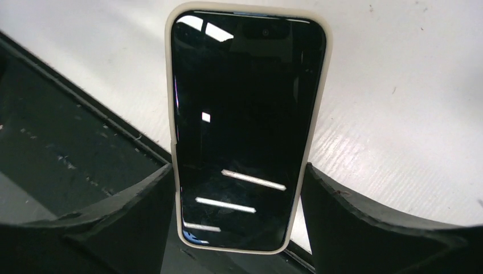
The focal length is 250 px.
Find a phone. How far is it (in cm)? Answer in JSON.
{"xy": [249, 52], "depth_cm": 10.7}
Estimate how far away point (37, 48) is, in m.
0.268
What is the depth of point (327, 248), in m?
0.101
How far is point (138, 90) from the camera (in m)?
0.252
